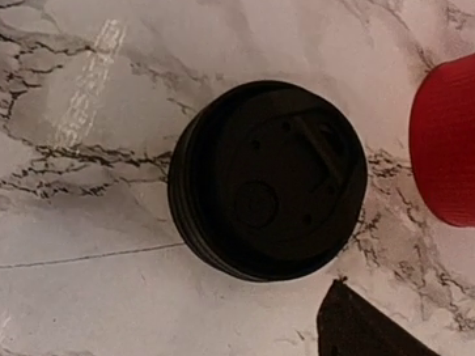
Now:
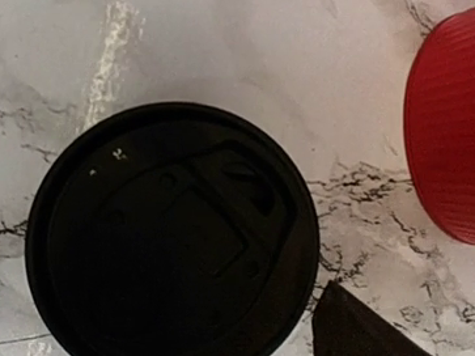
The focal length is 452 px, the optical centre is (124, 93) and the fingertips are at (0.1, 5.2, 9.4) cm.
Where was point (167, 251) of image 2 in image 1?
[282, 172]
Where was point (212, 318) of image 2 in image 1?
[304, 221]
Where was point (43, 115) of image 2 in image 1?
[185, 80]
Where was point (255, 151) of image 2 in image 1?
[336, 116]
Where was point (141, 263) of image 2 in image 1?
[265, 178]
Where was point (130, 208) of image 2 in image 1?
[261, 141]
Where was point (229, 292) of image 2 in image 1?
[316, 204]
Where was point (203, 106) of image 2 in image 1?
[299, 86]
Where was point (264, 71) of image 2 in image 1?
[328, 76]
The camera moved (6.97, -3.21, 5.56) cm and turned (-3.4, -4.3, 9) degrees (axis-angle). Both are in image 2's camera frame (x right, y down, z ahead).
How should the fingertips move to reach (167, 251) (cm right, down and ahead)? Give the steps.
In image 1: (282, 172)
Lens distortion: noticeable, but triangulation still works here
Corrected for the turn = (282, 172) rotated by (3.4, 4.3, -9) degrees = (328, 118)
Shift in x = 328 − 167 = 161 px
Pixels from centre = 328 − 124 = 204 px
Depth = (focal length × move right − pixels from centre × move ahead) ÷ shift = (452 × 6.97 − 204 × 5.56) ÷ 161 = (3150.44 − 1134.24) ÷ 161 = 2016.2 ÷ 161 = 12.5 cm
Right of the camera ≈ 1.3 cm
Down from the camera ≈ 4.6 cm
From the fingertips = (right, down, depth) − fingertips = (1.3, 4.6, 12.5) − (0.1, 5.2, 9.4) = (1.2, -0.6, 3.1) cm
Would closing now pinch that exact spot? no
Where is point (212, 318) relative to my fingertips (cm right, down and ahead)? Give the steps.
In image 1: (304, 221)
Lens distortion: too large to triangulate
Depth by eye ≈ 11.2 cm
Right of the camera ≈ 2.4 cm
Down from the camera ≈ 6.2 cm
From the fingertips = (right, down, depth) − fingertips = (2.4, 6.2, 11.2) − (0.1, 5.2, 9.4) = (2.3, 1.0, 1.8) cm
Would closing now pinch that exact spot? maybe
